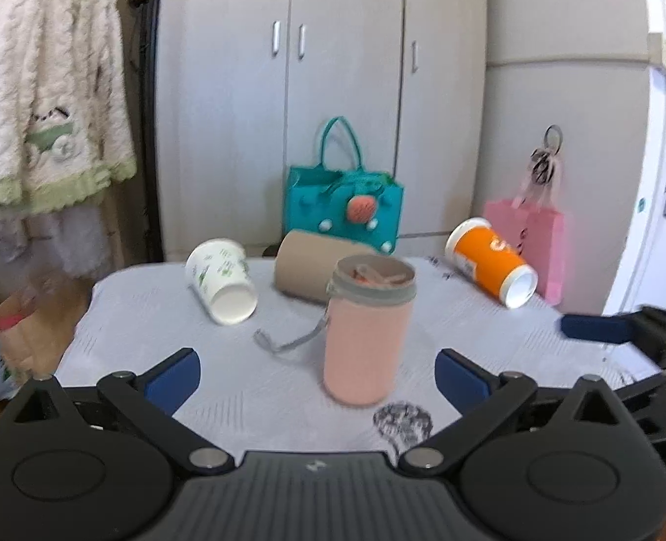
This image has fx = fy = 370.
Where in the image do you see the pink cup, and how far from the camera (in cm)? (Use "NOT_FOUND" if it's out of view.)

(364, 332), 25.5 cm

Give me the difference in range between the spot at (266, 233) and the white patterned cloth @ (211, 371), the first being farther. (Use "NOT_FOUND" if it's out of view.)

76.2 cm.

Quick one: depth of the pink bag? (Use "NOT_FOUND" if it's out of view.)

94.8 cm.

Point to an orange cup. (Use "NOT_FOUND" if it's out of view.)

(491, 261)

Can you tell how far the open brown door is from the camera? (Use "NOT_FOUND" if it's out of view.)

NOT_FOUND

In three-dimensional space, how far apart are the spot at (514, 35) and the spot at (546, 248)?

73.6 cm.

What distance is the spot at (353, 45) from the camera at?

91.8 cm.

